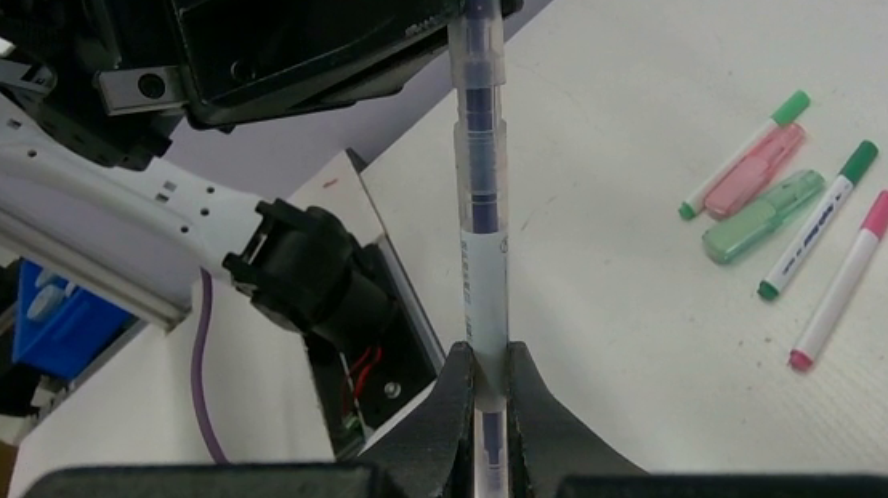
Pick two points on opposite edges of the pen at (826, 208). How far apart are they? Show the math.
Physical size ≈ 12.4 cm
Edges: (763, 298), (873, 144)
Size in pixels = √((873 - 763)² + (298 - 144)²) = 189 px
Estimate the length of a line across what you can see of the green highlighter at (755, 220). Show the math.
Physical size ≈ 8.7 cm
Edges: (707, 254), (821, 176)
Size in pixels = √((821 - 707)² + (254 - 176)²) = 138 px
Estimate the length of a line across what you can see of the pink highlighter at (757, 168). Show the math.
Physical size ≈ 8.9 cm
Edges: (711, 214), (801, 125)
Size in pixels = √((801 - 711)² + (214 - 125)²) = 127 px
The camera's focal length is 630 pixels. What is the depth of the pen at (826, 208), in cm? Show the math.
Distance = focal length × physical size / size in pixels = 630 × 12.4 / 189 = 41.3 cm
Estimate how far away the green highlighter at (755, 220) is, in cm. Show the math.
Distance = focal length × physical size / size in pixels = 630 × 8.7 / 138 = 39.7 cm
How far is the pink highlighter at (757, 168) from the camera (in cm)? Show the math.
Distance = focal length × physical size / size in pixels = 630 × 8.9 / 127 = 44.1 cm
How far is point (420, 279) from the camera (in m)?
0.584
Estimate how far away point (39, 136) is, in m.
0.424
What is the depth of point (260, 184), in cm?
75.9
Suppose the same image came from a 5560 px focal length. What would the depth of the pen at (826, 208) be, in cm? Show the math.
Distance = focal length × physical size / size in pixels = 5560 × 12.4 / 189 = 364.8 cm
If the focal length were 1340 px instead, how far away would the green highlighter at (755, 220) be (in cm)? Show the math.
Distance = focal length × physical size / size in pixels = 1340 × 8.7 / 138 = 84.5 cm
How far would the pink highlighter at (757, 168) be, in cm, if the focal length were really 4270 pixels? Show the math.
Distance = focal length × physical size / size in pixels = 4270 × 8.9 / 127 = 299.2 cm
